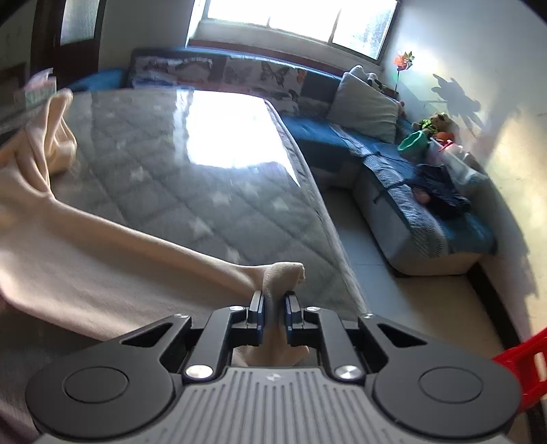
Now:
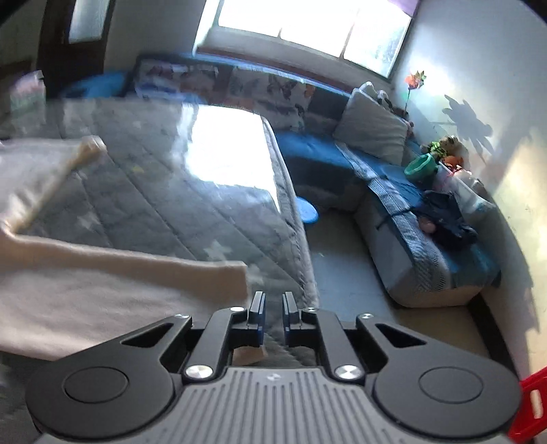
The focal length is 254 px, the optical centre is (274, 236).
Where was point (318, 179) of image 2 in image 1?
[315, 159]
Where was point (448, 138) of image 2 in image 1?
[438, 115]
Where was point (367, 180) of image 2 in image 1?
[362, 157]
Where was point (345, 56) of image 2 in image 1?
[334, 41]
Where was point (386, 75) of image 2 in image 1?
[375, 57]
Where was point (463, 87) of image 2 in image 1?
[450, 66]
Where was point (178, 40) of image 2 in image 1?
[171, 35]
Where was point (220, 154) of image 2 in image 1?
[238, 128]
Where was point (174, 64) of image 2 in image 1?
[169, 58]
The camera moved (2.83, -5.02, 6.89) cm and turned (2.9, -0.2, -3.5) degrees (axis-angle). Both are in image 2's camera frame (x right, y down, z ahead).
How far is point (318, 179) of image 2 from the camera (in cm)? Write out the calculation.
Same point in image 1: (315, 159)
Lens distortion: small
Without the rotation = (315, 159) rotated by (-2.9, 0.2, 3.5) degrees = (320, 175)
Shift in y = 175 - 179 = -4 px, too small to triangulate
Estimated depth ≈ 147.5 cm
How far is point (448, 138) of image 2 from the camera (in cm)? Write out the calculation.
Same point in image 1: (438, 115)
Lens distortion: too large to triangulate
Estimated depth ≈ 154.2 cm
